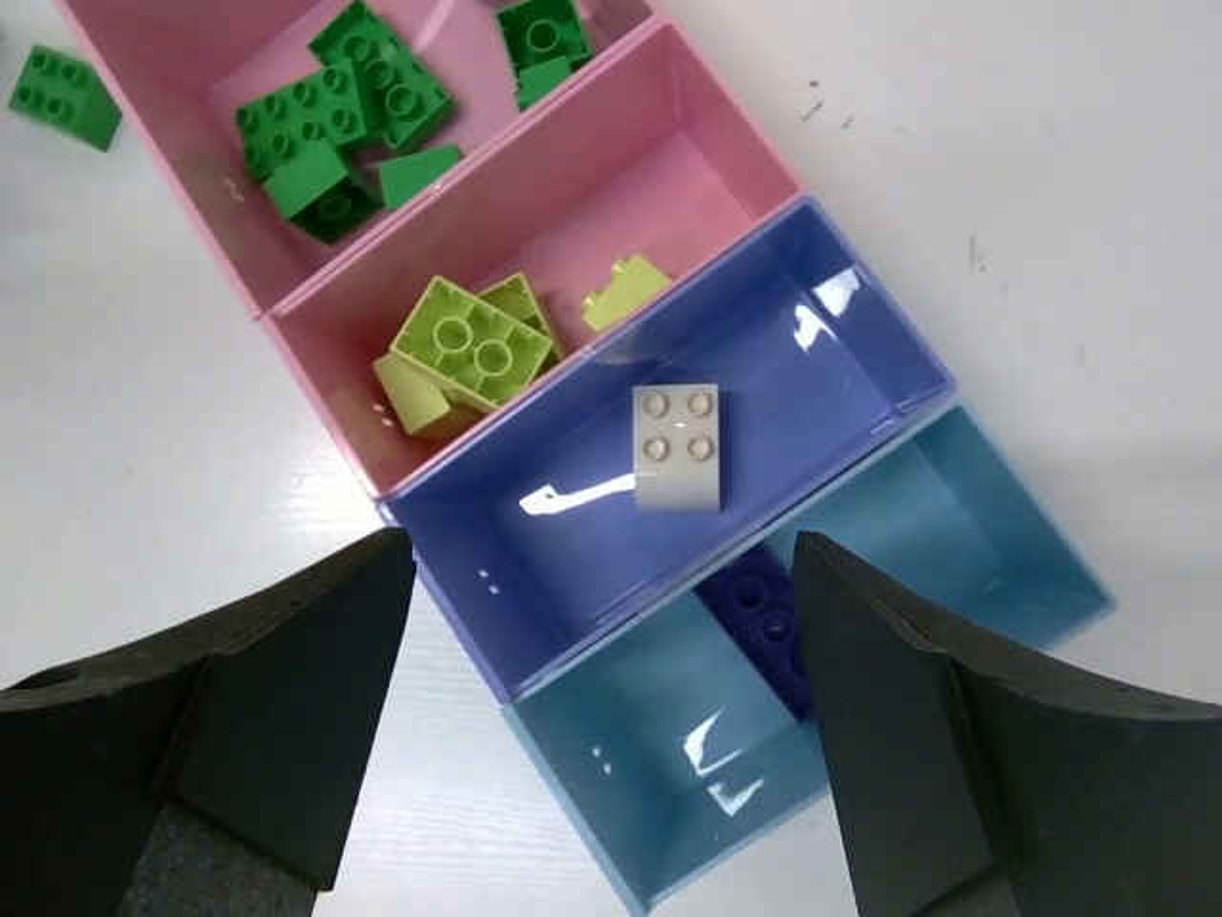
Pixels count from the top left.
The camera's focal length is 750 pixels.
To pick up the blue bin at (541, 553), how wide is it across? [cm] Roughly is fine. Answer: About 8 centimetres
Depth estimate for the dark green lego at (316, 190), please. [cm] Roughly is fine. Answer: About 29 centimetres
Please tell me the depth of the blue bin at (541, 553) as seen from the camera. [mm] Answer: About 299 millimetres
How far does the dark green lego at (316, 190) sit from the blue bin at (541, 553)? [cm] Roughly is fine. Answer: About 17 centimetres
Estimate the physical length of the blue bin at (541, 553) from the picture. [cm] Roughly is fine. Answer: About 16 centimetres
